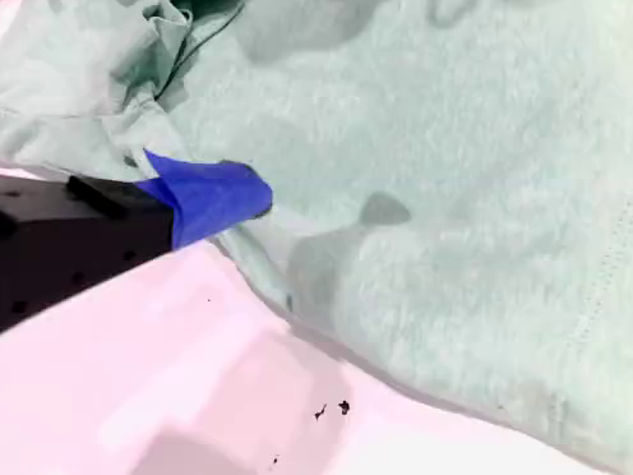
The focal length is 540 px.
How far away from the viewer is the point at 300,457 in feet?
0.40

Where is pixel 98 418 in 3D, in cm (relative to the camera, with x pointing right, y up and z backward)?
(-5.6, -5.1, -14.6)

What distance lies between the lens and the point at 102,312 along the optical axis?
0.16 metres

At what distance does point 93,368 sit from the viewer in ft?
0.50

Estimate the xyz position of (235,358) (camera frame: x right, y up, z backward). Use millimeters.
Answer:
(-20, -32, -138)

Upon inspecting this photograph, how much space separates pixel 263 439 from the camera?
0.417 feet

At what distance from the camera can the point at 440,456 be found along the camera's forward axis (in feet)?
0.37

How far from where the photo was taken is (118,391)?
0.15m

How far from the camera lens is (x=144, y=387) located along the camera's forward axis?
0.476 ft

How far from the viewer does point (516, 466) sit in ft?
0.35

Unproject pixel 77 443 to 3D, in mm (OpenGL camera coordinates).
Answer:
(-60, -57, -145)

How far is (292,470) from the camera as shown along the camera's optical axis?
122 mm
